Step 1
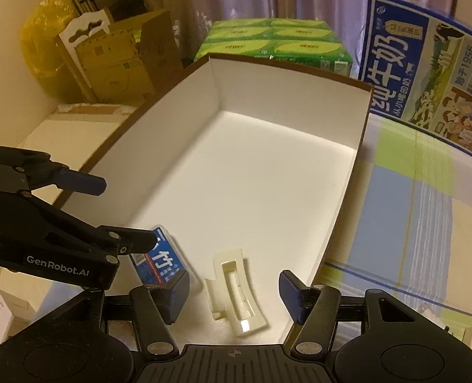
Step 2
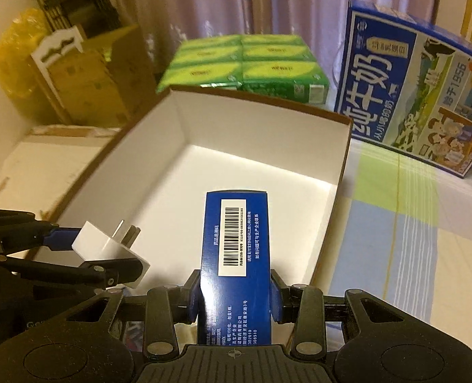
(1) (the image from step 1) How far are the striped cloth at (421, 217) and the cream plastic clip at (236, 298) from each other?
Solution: 10.4 inches
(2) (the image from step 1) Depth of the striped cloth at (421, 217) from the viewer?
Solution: 10.9 inches
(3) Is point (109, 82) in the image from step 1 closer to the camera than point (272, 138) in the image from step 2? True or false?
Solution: false
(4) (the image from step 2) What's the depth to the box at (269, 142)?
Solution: 13.2 inches
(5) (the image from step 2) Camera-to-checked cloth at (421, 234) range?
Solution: 11.0 inches
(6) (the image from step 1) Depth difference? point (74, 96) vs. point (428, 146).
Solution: 31.8 inches
